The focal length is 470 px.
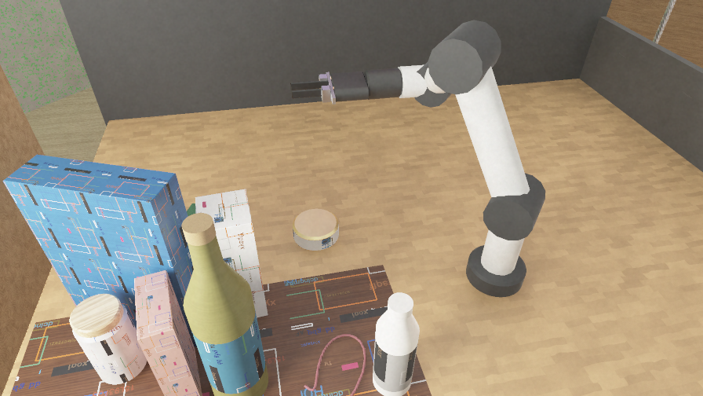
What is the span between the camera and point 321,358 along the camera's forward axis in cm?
68.0

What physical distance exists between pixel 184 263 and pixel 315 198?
393 millimetres

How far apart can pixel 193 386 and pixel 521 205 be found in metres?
0.50

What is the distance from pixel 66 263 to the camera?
2.058ft

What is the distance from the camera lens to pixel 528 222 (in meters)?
0.66

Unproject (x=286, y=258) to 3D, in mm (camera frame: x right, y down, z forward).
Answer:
(-116, 107, 838)

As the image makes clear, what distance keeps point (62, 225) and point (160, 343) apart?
0.20 metres

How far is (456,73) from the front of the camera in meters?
0.59

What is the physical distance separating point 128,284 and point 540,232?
71.4 centimetres

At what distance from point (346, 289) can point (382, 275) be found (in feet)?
0.23

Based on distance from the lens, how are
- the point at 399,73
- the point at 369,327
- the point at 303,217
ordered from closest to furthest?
the point at 369,327 < the point at 399,73 < the point at 303,217

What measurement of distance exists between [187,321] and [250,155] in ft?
1.67

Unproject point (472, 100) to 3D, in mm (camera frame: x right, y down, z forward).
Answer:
(160, -128, 616)

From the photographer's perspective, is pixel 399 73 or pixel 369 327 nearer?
pixel 369 327

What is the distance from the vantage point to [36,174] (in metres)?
0.56

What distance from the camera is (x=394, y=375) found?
60.2 centimetres

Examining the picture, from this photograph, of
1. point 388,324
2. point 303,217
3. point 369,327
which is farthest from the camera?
point 303,217

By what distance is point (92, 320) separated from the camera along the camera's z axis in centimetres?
58.4

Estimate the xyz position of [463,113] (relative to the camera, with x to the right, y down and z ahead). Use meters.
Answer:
(0.153, -0.116, 0.642)

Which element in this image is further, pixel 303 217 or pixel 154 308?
pixel 303 217

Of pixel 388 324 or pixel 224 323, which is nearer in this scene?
pixel 224 323

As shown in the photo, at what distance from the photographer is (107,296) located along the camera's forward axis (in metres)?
0.61

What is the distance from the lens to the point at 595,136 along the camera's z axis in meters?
1.16
